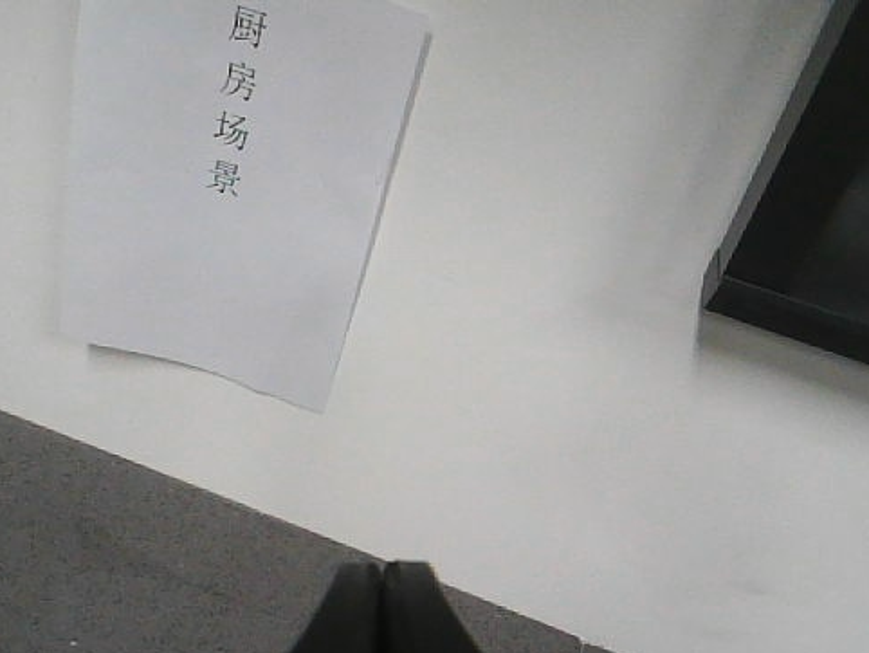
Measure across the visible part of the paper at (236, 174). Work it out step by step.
Physical span ~ 20.8 cm
Edge pixels: (72, 130), (378, 213)
Apparent span = sqrt((378 - 72)**2 + (213 - 130)**2) = 317 px
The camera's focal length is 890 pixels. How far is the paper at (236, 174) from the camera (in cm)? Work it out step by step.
Distance from the camera = focal length * physical span / apparent span = 890 * 20.8 / 317 = 58.4 cm
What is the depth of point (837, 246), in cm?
45.2
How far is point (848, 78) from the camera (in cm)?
40.9
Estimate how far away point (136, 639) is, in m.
0.59
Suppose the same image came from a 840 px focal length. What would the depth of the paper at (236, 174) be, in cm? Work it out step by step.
Distance from the camera = focal length * physical span / apparent span = 840 * 20.8 / 317 = 55.1 cm
